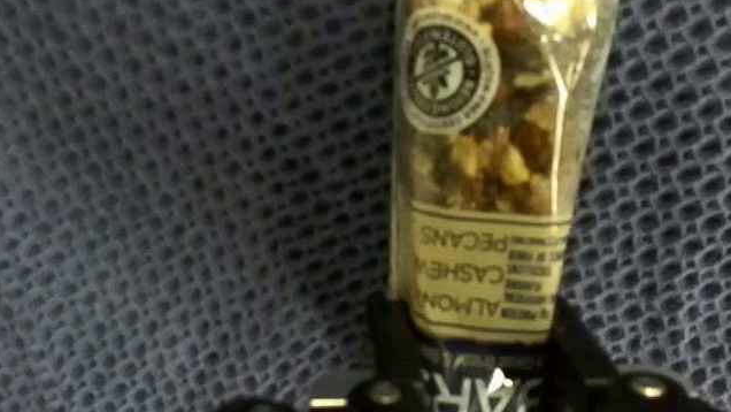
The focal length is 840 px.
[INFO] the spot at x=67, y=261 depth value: 182 mm
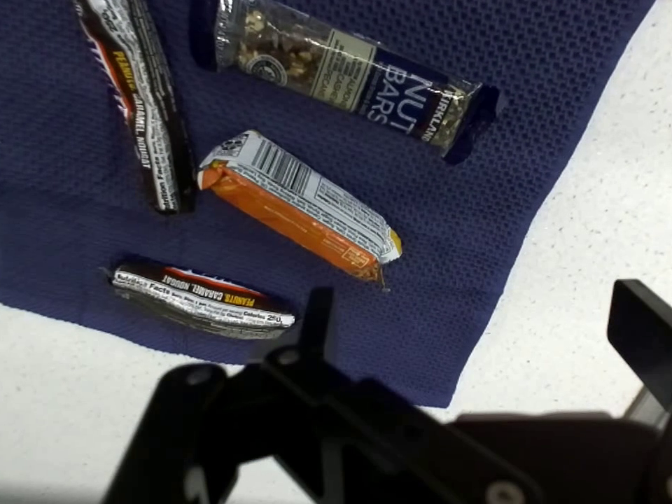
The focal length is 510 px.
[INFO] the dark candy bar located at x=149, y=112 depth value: 266 mm
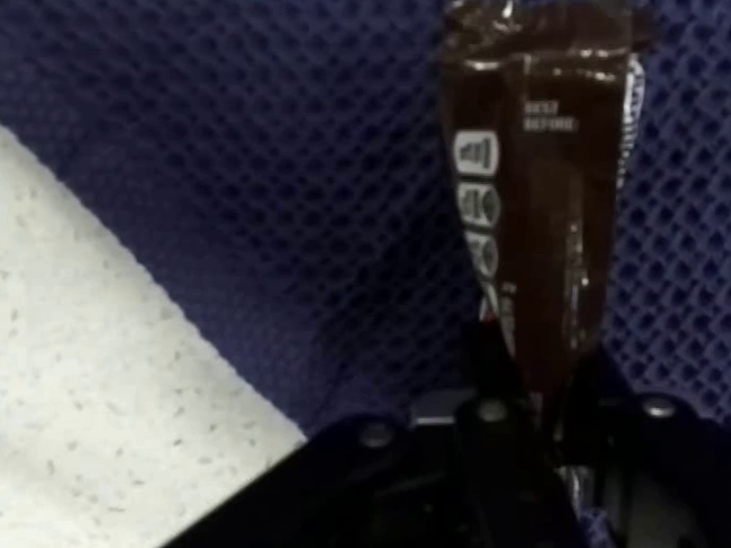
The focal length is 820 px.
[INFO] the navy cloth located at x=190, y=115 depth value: 165 mm
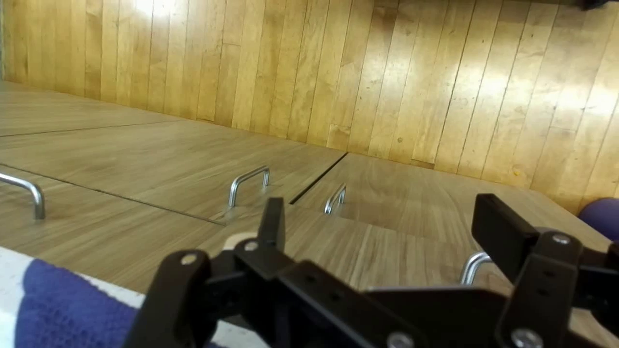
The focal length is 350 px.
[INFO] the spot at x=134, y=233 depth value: 299 mm
